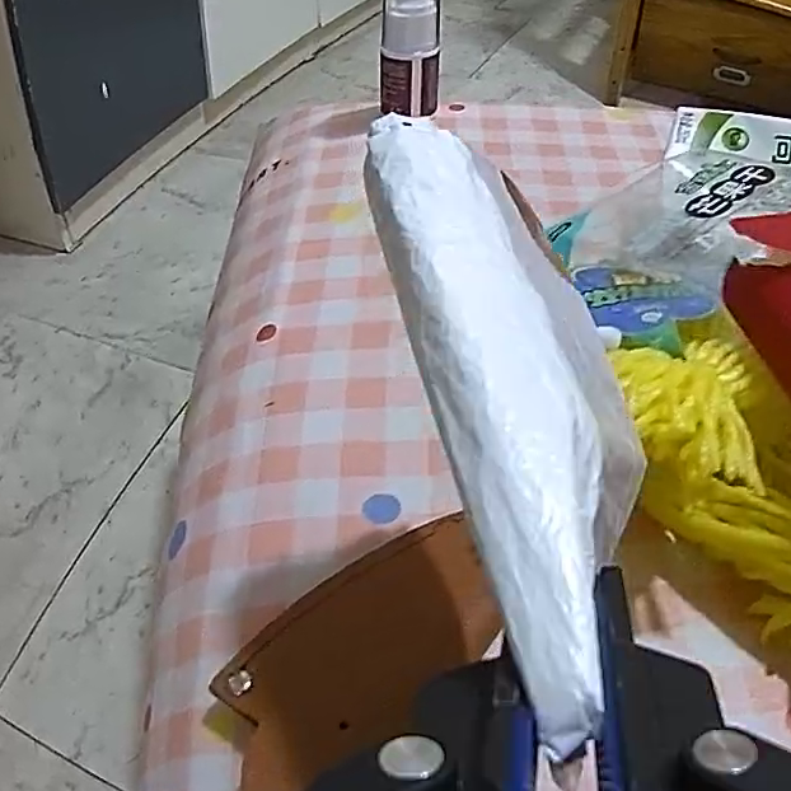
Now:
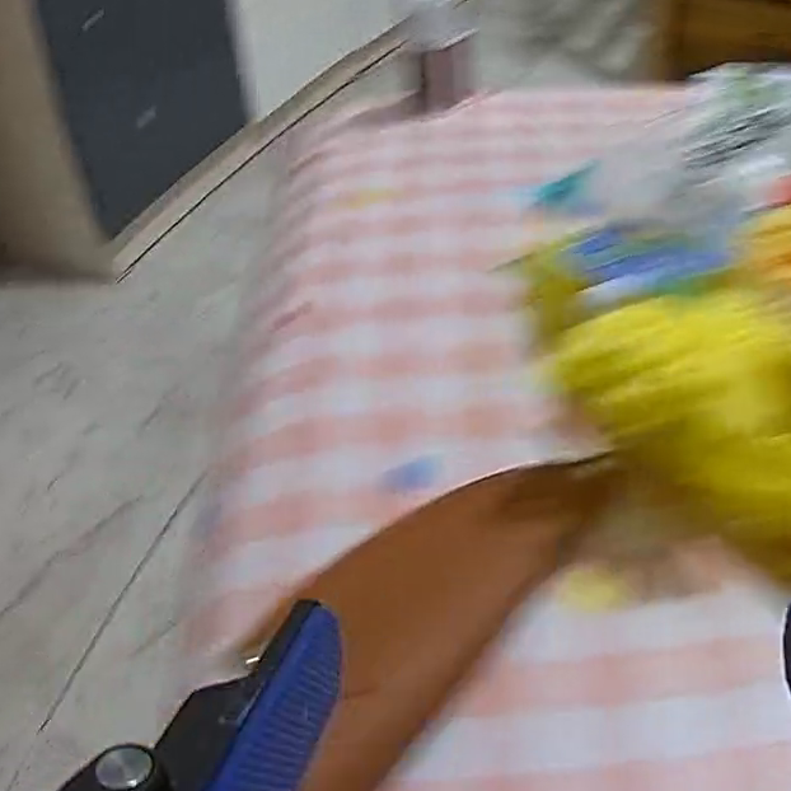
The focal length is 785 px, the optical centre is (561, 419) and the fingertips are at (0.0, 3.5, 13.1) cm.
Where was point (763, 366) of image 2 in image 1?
[733, 420]
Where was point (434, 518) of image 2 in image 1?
[411, 551]
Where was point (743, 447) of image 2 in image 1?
[713, 495]
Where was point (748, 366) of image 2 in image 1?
[719, 420]
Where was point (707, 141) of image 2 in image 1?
[693, 193]
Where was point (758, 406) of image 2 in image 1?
[727, 458]
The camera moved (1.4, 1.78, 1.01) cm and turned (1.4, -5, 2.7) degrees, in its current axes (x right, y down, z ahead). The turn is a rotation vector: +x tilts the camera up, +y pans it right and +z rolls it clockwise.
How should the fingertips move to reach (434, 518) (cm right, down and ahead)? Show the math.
In image 1: (411, 551)
Lens distortion: small
Corrected for the turn = (411, 551) rotated by (-1.4, 5, -2.7) degrees = (487, 574)
Shift in y = 574 - 518 = 56 px
Pixels from centre = 574 - 419 = 155 px
Depth = (focal length * move down - pixels from centre * move ahead) / shift = (785 * 1.78 - 155 * 1.01) / 56 = (1397.3 - 156.55) / 56 = 1240.75 / 56 = 22.2 cm
Right of the camera = (x - centre x) * depth / focal length = (434 - 561) * 22.2 / 785 = -3.6 cm
Down from the camera = (y - centre y) * depth / focal length = (518 - 419) * 22.2 / 785 = 2.8 cm
From the fingertips = (right, down, depth) - fingertips = (-3.6, 2.8, 22.2) - (0.0, 3.5, 13.1) = (-3.6, -0.7, 9.1) cm
If I closed now, would that point be between the fingertips? no
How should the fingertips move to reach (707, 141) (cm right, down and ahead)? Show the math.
In image 1: (693, 193)
Lens distortion: too large to triangulate
Estimated depth ≈ 27.0 cm
Right of the camera ≈ 5.3 cm
Down from the camera ≈ -10.1 cm
From the fingertips = (right, down, depth) - fingertips = (5.3, -10.1, 27.0) - (0.0, 3.5, 13.1) = (5.3, -13.6, 13.9) cm
If I closed now, would that point be between the fingertips? no
